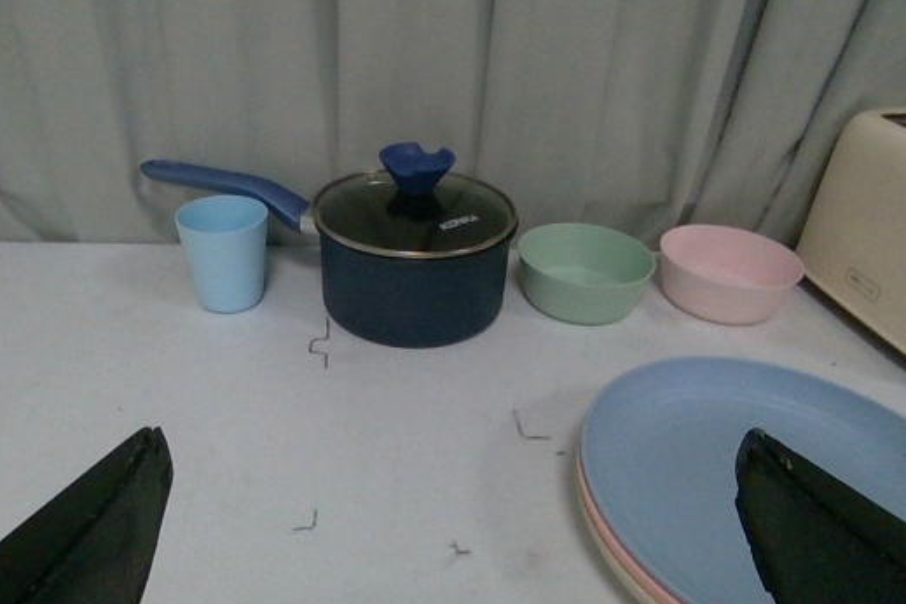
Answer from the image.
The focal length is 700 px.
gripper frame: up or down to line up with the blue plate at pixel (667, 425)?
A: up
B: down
B

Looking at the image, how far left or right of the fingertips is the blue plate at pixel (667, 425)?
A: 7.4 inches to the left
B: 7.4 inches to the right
B

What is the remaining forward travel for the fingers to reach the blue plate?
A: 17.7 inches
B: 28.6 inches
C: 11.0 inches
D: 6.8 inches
C

